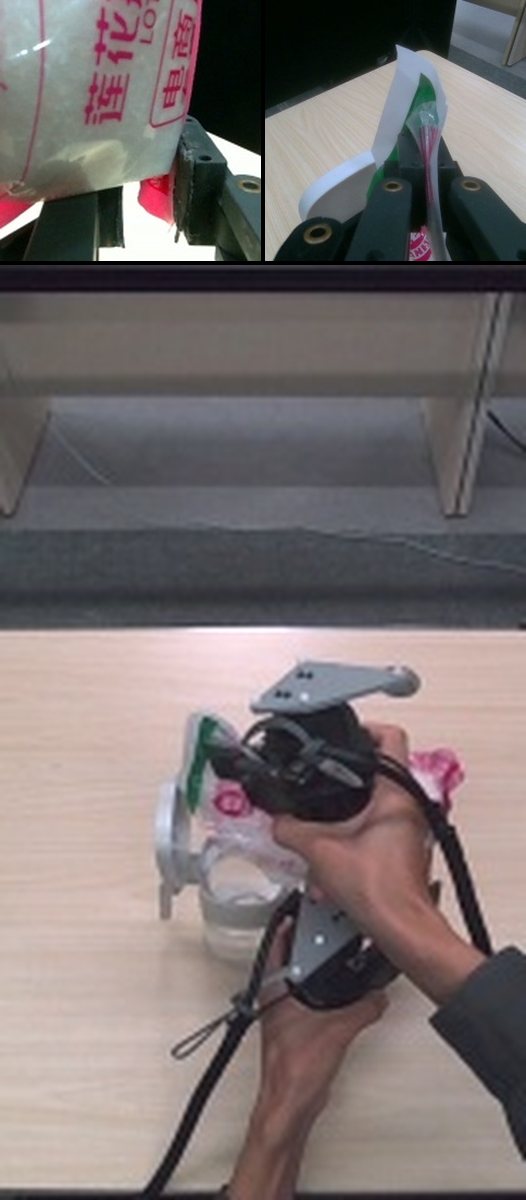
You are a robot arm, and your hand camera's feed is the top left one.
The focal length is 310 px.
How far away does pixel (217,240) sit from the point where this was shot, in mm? 83 mm.
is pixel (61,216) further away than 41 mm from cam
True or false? True.
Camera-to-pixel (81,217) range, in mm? 62 mm.
